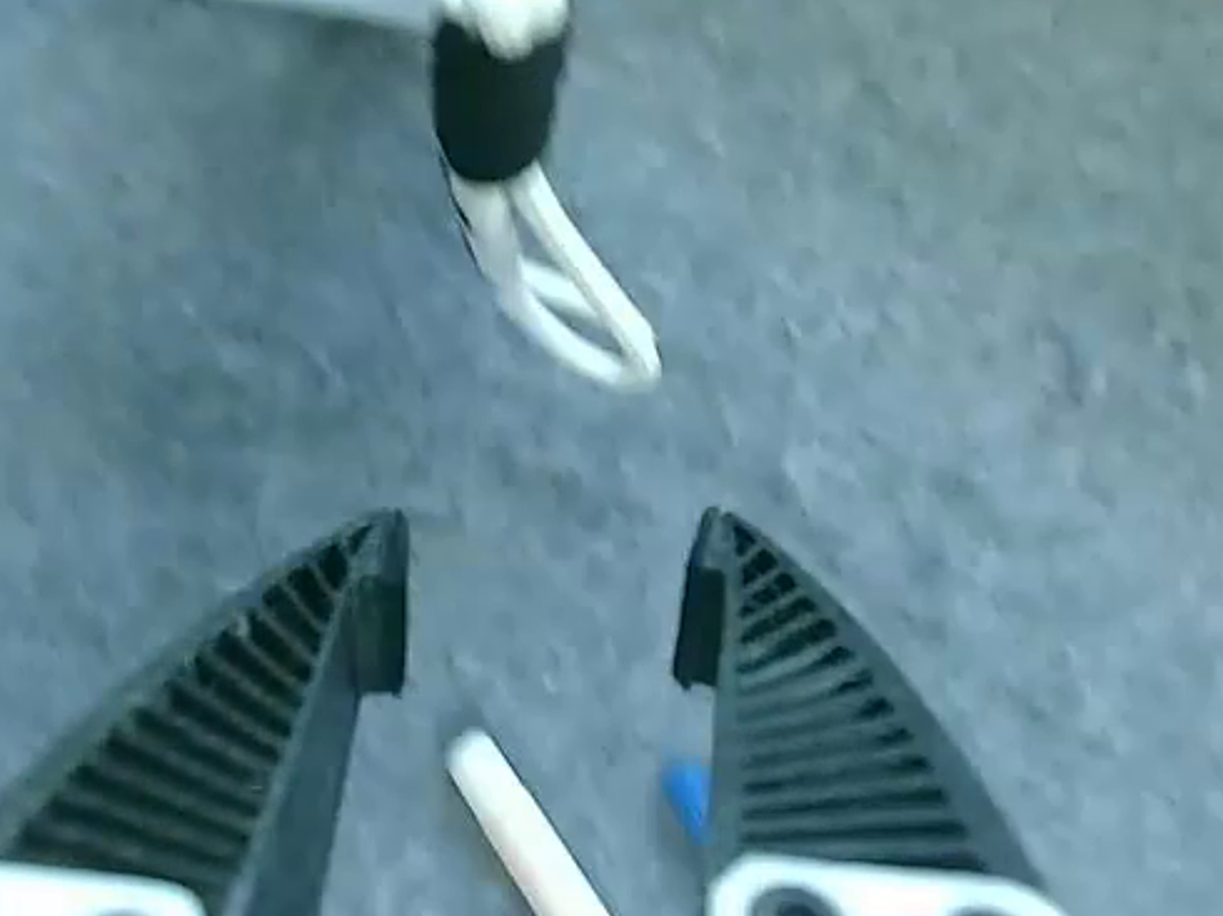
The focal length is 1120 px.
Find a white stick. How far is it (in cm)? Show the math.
Location: (512, 827)
Edge pixels: (498, 855), (550, 821)
Size in pixels = sqrt((550 - 498)**2 + (855 - 821)**2) = 62 px
True size ~ 1.3 cm
Distance = focal length * true size / size in pixels = 1120 * 1.3 / 62 = 23.5 cm
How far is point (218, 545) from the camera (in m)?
0.26
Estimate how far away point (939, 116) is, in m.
0.30
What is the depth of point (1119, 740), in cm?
23.9
